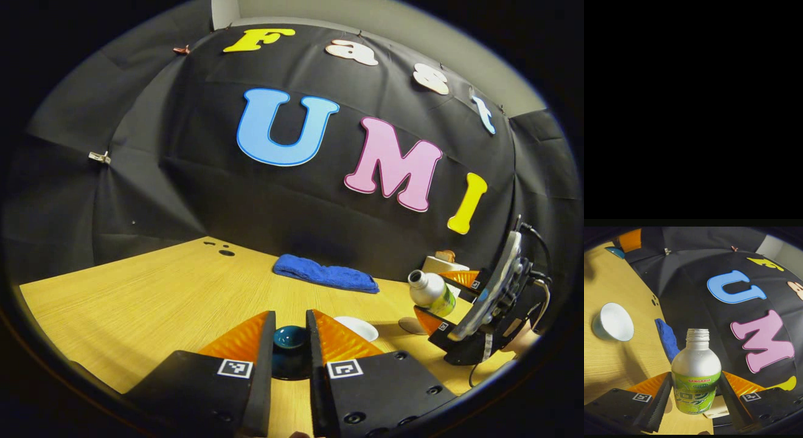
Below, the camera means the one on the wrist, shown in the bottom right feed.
Weighing the spot at pixel (706, 396) against the spot at pixel (644, 342) for camera distance, the nearer is the spot at pixel (706, 396).
In camera coordinates, the spot at pixel (623, 381) has a depth of 12.1 cm.
The spot at pixel (619, 352) lies at roughly 15.0 cm from the camera.
Between the spot at pixel (759, 290) and the spot at pixel (733, 408), the lens is nearest to the spot at pixel (733, 408).
